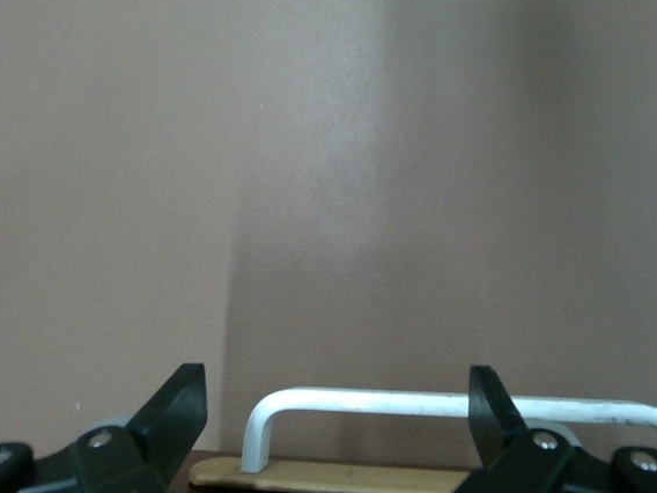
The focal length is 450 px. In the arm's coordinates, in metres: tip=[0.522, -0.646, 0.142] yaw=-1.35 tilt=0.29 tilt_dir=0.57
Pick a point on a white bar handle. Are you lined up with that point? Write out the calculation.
White bar handle: pixel (399, 403)
Where the gripper would land: (344, 382)
Offset right in the picture ≈ 0.022 m
Offset up in the picture ≈ -0.009 m
Picture right, in the arm's axes = (cos(yaw), sin(yaw)) = (cos(-1.35), sin(-1.35)) = (0.219, -0.976)
Picture up, in the arm's axes = (-sin(yaw), cos(yaw)) = (0.976, 0.219)
Move = offset right × picture right + offset up × picture up = 0.022 × (0.219, -0.976) + (-0.009) × (0.976, 0.219) = (-0.004, -0.023) m
New position = tip + move = (0.522, -0.646) + (-0.004, -0.023) = (0.518, -0.669) m
Length of the move = √((-0.004)² + (-0.023)²) = 0.023 m
Lined up (within 0.02 m)? 0.023 ≥ 0.02, so no
